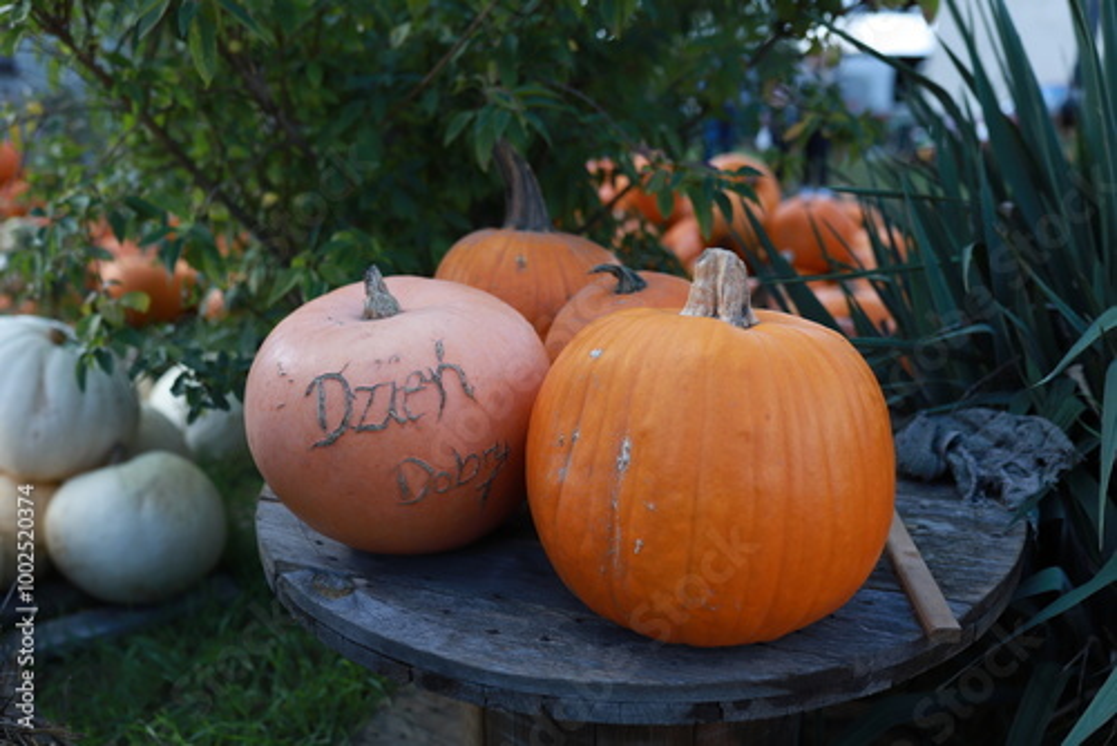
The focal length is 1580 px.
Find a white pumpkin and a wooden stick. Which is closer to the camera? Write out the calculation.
White pumpkin: pixel (137, 528), depth ≈ 218.4 cm
Wooden stick: pixel (921, 586), depth ≈ 131.1 cm
Compare the depths: 131.1 < 218.4
Closer: wooden stick
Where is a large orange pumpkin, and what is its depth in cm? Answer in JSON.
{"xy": [711, 465], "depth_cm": 122.8}
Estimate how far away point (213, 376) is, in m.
1.917
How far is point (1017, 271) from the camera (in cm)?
170.7
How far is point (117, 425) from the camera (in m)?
2.246
